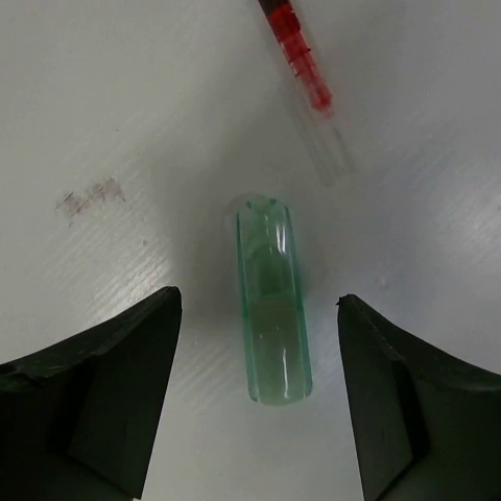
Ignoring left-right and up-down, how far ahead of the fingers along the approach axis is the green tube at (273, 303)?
0.6 centimeters from the fingertips.
